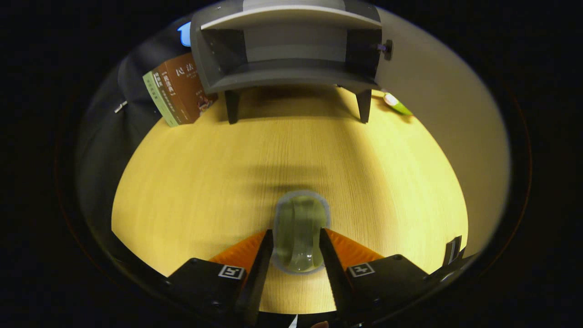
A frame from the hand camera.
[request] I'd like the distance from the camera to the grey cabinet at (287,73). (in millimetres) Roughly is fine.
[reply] approximately 225 mm
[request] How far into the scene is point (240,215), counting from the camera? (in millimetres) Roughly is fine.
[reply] approximately 182 mm
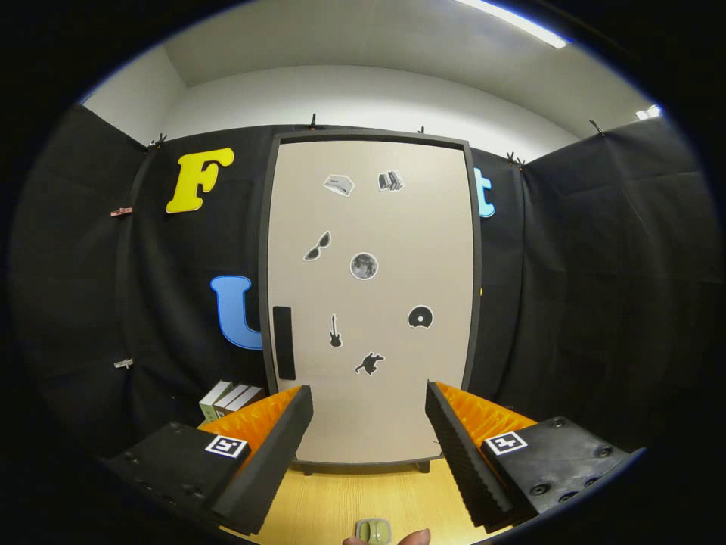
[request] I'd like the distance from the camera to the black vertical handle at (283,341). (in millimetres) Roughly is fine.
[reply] approximately 390 mm
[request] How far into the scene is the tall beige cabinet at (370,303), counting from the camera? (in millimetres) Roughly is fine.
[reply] approximately 399 mm
